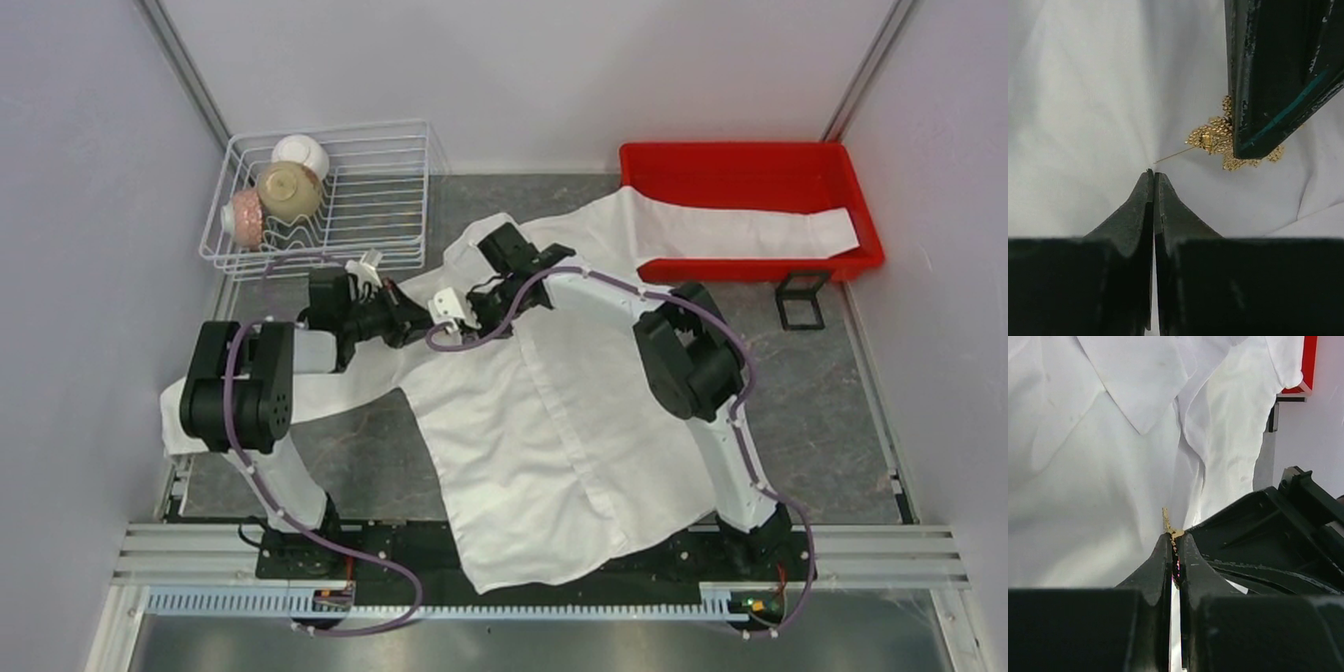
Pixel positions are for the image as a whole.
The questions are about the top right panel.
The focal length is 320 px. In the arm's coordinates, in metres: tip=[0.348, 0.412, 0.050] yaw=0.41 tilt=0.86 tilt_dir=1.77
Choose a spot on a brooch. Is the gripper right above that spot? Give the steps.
Brooch: at (1213, 138)
Where the gripper would land: (1142, 177)
Error right in the image: about 0.019 m
Error up in the image: about 0.022 m
Image right, in the arm's axes = (cos(yaw), sin(yaw)) = (cos(0.41), sin(0.41)) = (0.917, 0.399)
Image up, in the arm's axes = (-sin(yaw), cos(yaw)) = (-0.399, 0.917)
Move = error right * image right + error up * image up = 0.019 * (0.917, 0.399) + 0.022 * (-0.399, 0.917) = (0.009, 0.028) m
Goal = tip + move = (0.348, 0.412) + (0.009, 0.028) = (0.357, 0.440) m
Distance to move = sqrt(0.009^2 + 0.028^2) = 0.029 m
Lined up (within 0.02 m)? 0.029 >= 0.02, so no
